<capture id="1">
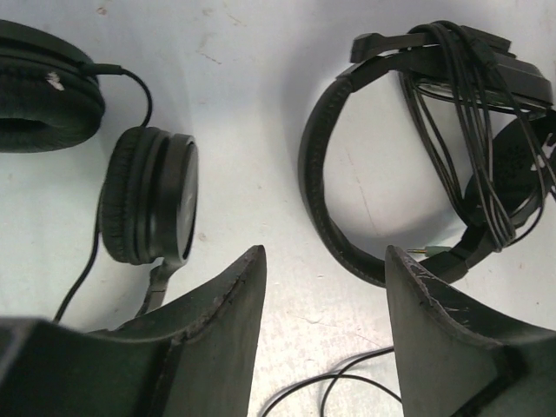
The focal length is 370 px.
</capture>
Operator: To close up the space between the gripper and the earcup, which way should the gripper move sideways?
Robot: left
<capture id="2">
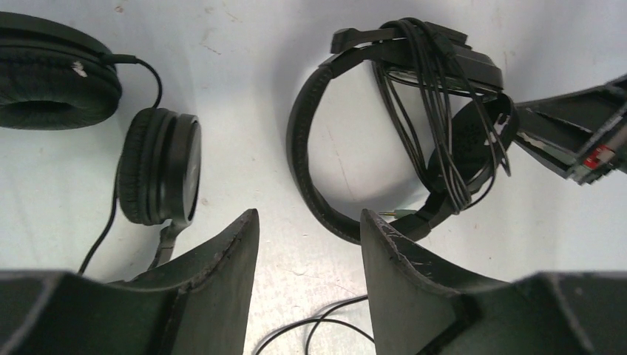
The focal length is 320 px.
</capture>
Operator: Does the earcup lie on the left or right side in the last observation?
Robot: left
